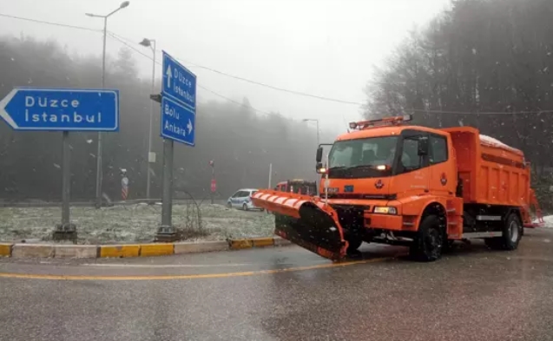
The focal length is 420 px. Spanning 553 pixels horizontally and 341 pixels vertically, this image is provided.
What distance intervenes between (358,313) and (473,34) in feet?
143

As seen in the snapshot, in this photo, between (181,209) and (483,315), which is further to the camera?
(181,209)

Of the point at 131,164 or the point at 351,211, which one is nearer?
the point at 351,211

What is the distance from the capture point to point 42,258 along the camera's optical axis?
730 centimetres

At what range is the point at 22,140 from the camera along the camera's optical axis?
4719cm

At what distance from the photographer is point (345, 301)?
5.00 m

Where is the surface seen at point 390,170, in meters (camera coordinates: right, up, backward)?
(2.04, 0.00, -7.56)

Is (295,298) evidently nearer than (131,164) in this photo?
Yes

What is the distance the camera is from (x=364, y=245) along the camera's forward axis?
35.3 feet

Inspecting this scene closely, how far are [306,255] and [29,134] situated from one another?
48.2m

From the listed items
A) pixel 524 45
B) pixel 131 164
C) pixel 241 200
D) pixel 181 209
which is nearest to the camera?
pixel 181 209

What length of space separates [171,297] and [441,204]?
553 centimetres

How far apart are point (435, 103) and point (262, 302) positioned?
4250cm

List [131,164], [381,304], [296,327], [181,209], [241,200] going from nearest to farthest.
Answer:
[296,327] < [381,304] < [181,209] < [241,200] < [131,164]

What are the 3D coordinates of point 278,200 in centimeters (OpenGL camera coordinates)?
(3, -56, -796)

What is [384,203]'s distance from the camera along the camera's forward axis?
7418mm

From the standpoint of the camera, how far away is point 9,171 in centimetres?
4456

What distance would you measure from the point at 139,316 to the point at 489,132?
126 ft

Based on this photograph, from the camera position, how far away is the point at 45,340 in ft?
11.5

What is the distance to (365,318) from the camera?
4375mm

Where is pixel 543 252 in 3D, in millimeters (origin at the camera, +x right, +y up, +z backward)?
(6300, -1943, -9938)

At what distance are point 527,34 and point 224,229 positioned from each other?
38623 millimetres

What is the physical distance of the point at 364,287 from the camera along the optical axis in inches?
225
